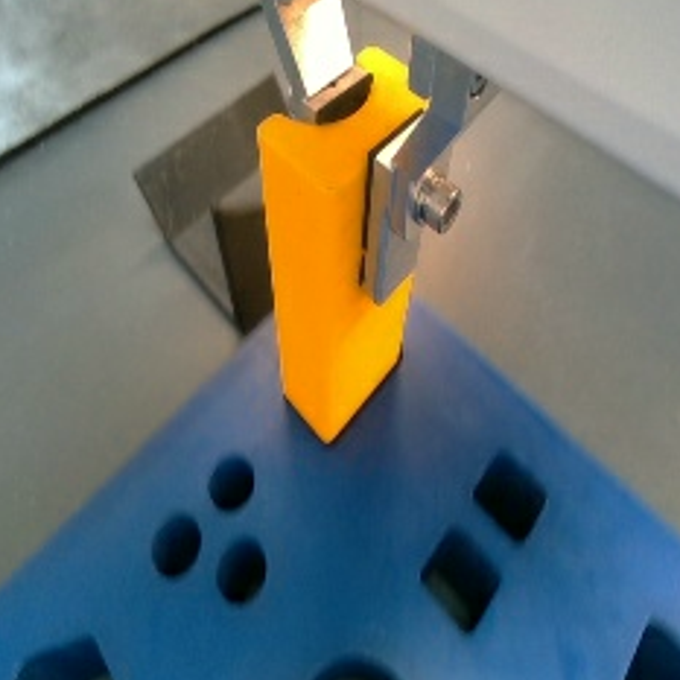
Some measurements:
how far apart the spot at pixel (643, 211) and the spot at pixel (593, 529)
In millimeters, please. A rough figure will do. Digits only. 225
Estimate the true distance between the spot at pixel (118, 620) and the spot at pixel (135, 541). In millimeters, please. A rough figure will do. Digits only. 21
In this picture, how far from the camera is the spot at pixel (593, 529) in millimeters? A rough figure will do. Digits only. 172
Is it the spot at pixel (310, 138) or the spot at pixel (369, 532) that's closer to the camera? spot at pixel (310, 138)
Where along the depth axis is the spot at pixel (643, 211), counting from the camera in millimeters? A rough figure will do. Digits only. 322
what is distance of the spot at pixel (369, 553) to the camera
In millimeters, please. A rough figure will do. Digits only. 169
